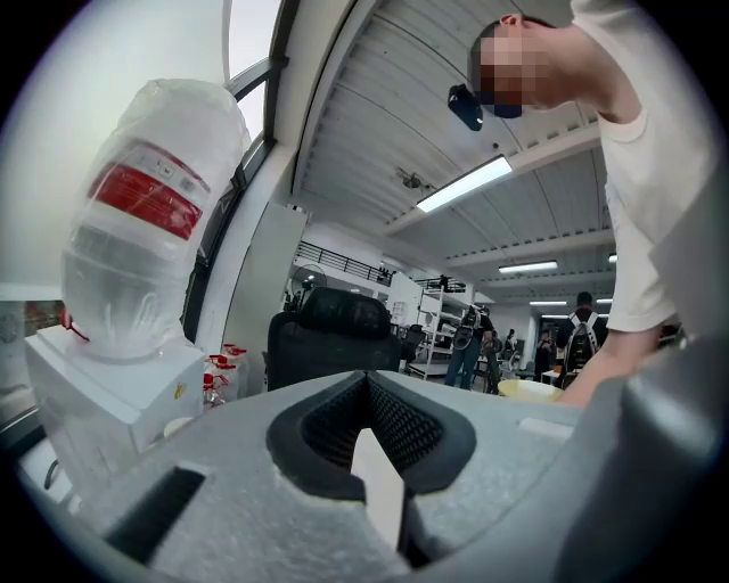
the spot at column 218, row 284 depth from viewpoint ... 124 cm
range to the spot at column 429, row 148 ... 152 cm
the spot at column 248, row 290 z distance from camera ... 136 cm
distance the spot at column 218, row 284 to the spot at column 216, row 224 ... 52 cm
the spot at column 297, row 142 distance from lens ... 147 cm
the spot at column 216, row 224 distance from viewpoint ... 119 cm
